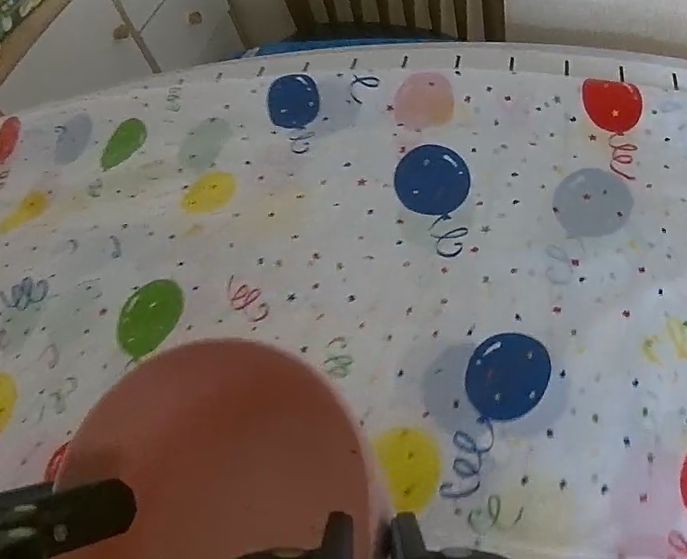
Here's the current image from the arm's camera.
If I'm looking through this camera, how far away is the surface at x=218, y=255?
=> 13.8 inches
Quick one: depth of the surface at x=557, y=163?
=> 12.9 inches
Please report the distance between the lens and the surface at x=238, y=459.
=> 6.9 inches
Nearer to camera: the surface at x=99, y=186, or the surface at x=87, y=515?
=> The surface at x=87, y=515
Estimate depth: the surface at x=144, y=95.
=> 18.2 inches
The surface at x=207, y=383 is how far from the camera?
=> 6.9 inches
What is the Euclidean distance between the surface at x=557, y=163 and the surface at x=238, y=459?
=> 9.9 inches
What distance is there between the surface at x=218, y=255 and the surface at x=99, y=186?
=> 5.7 inches
